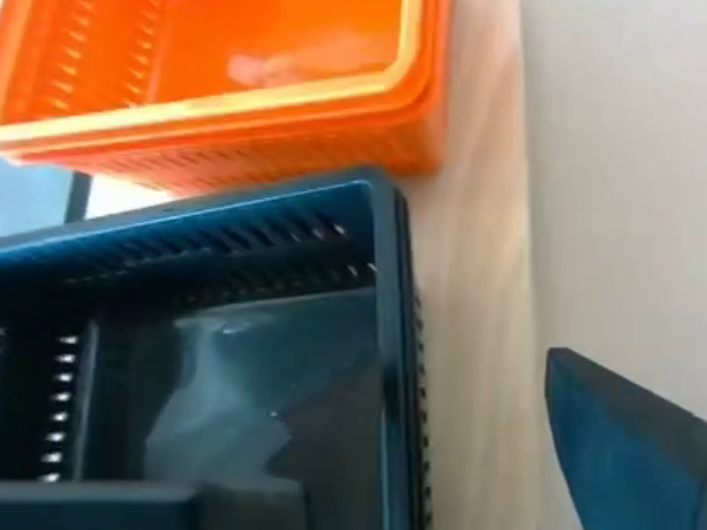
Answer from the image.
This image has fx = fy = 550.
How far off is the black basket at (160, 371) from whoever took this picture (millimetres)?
The depth is 206 mm.
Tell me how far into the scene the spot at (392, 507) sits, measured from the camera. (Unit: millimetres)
Somewhere near 114 mm.
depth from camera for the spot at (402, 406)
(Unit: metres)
Approximately 0.122 m.
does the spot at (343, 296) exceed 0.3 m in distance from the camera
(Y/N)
N.
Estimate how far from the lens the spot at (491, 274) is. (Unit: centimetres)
18.0 cm, roughly.
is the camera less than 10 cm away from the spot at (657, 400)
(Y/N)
Y.
